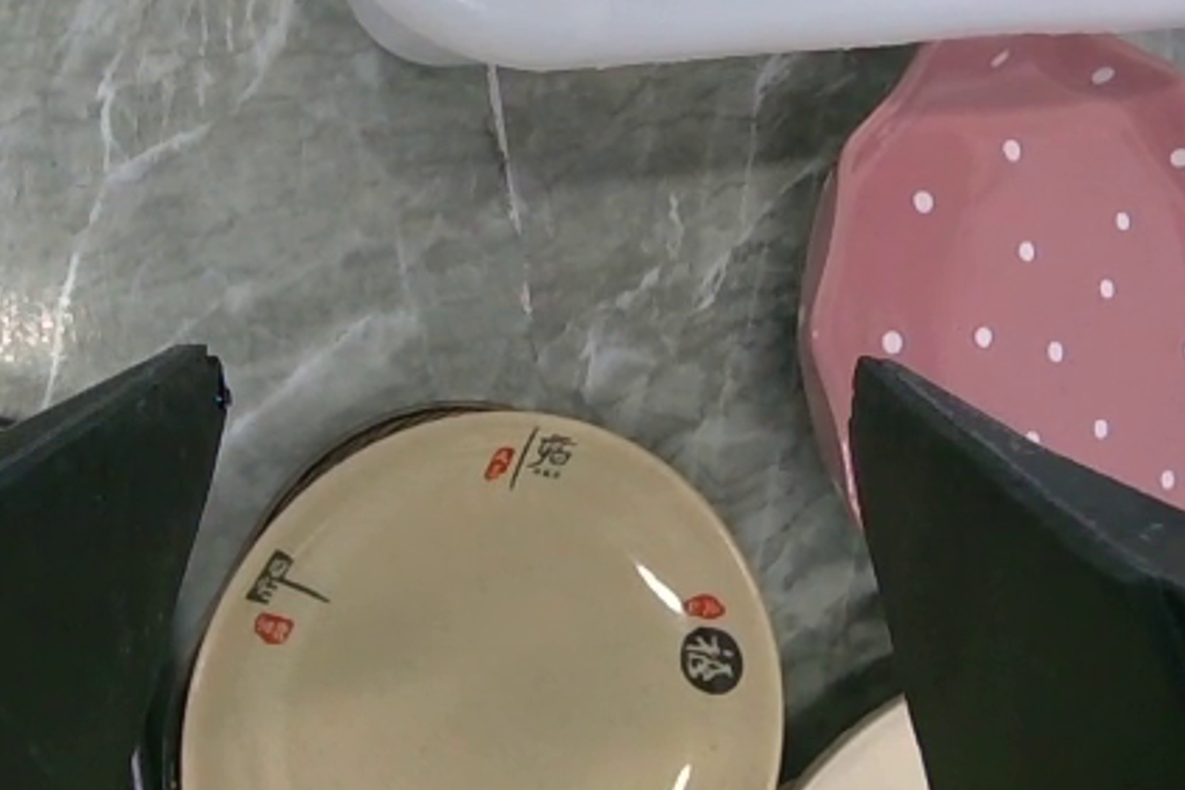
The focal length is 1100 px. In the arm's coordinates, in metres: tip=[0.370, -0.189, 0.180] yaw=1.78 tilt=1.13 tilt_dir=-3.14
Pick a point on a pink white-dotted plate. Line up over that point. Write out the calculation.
Pink white-dotted plate: pixel (1043, 225)
Spot straight below the gripper: (318, 423)
Offset right in the picture ~ 0.210 m
Offset up in the picture ~ 0.066 m
Picture right, in the arm's axes = (cos(yaw), sin(yaw)) = (cos(1.78), sin(1.78)) = (-0.208, 0.978)
Picture up, in the arm's axes = (-sin(yaw), cos(yaw)) = (-0.978, -0.208)
Move = offset right * picture right + offset up * picture up = 0.210 * (-0.208, 0.978) + 0.066 * (-0.978, -0.208) = (-0.108, 0.192) m
New position = tip + move = (0.370, -0.189) + (-0.108, 0.192) = (0.262, 0.003) m
Length of the move = sqrt((-0.108)**2 + 0.192**2) = 0.220 m
Lined up before the move (within 0.02 m)? 0.220 >= 0.02, so no
